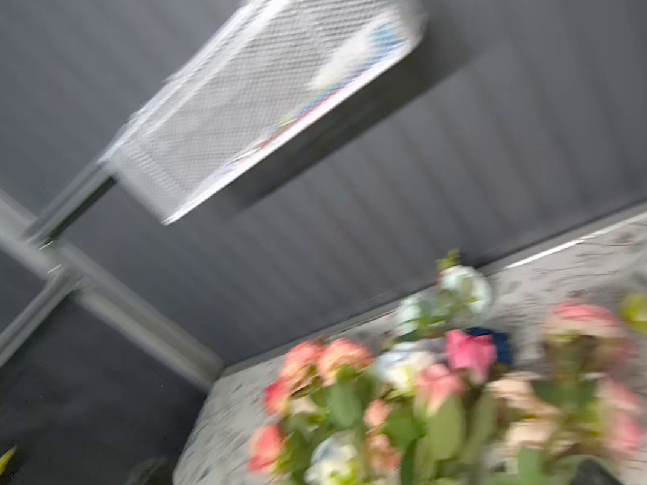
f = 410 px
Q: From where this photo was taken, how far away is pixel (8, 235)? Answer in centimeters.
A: roughly 83.5 centimeters
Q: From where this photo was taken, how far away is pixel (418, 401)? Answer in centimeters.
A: roughly 42.9 centimeters
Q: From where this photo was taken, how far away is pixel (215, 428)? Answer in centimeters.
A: roughly 84.4 centimeters
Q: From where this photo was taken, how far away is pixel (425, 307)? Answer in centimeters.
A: roughly 56.3 centimeters
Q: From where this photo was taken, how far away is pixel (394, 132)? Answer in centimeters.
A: roughly 54.6 centimeters
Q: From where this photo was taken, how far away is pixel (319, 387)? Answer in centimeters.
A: roughly 59.2 centimeters
